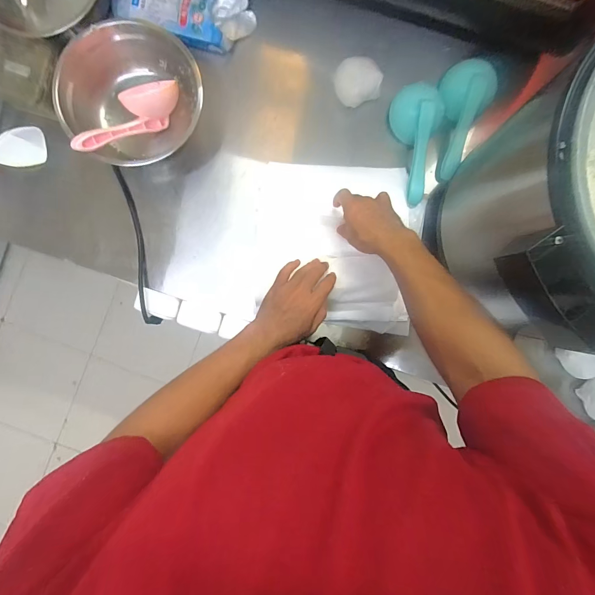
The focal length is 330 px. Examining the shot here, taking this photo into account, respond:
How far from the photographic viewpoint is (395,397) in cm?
34.1

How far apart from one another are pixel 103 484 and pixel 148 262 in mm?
410

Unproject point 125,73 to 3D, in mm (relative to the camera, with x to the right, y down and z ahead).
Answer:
(-306, -399, 587)

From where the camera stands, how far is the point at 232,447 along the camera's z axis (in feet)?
0.787

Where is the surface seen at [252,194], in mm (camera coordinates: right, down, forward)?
(-83, -190, 608)

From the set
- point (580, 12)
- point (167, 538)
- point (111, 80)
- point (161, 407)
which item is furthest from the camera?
point (111, 80)

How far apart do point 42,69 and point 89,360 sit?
1135 millimetres

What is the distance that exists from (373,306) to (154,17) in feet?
2.058

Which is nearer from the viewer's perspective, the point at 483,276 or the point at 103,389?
the point at 483,276

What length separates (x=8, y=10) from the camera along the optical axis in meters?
0.569

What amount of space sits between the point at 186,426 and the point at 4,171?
0.585m

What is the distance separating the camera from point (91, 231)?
61.2cm

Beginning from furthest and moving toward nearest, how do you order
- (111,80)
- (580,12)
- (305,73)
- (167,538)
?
1. (305,73)
2. (111,80)
3. (580,12)
4. (167,538)

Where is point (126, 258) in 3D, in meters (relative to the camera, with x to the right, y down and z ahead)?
(-0.313, -0.071, 0.604)

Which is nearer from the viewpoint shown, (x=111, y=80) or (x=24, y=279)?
(x=111, y=80)

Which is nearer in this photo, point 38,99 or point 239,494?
point 239,494

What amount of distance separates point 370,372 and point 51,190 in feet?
2.127

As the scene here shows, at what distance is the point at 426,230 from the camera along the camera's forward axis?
60.3 cm

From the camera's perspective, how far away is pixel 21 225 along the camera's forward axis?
614 mm

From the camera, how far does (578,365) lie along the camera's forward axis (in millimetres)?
566

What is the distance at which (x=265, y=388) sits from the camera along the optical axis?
318mm

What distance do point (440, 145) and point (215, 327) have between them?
0.538m

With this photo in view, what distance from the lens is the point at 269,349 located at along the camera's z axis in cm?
47.8
